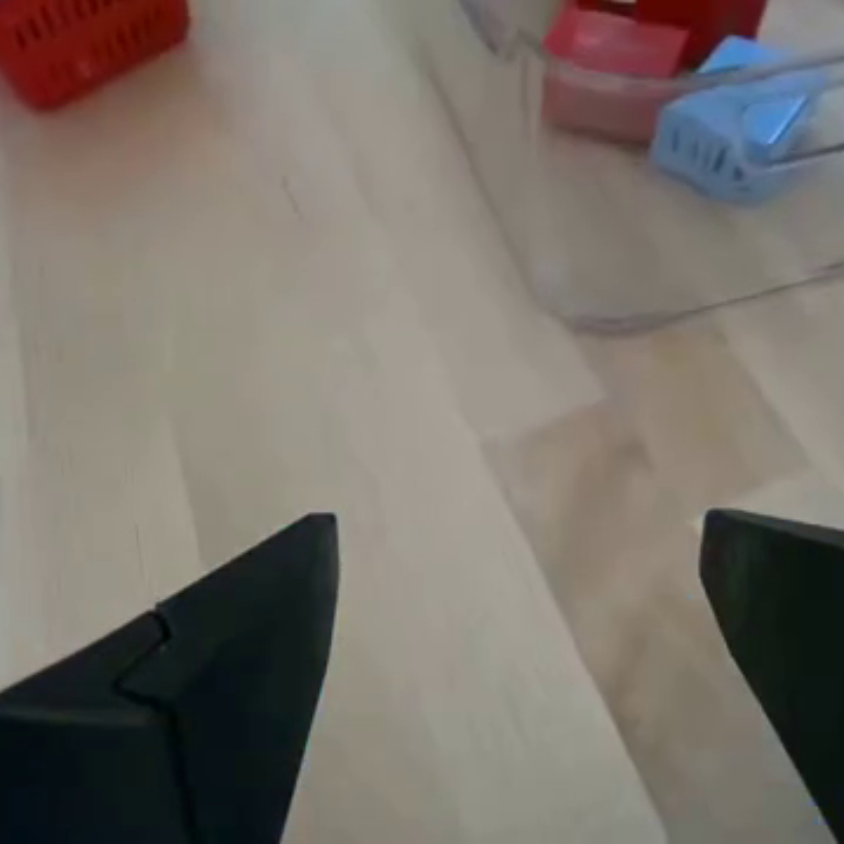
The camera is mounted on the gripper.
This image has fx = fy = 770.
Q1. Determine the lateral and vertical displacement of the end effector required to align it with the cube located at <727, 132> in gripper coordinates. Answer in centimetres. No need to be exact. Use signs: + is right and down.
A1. +9, -6

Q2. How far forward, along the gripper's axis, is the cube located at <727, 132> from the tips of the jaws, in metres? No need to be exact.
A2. 0.21

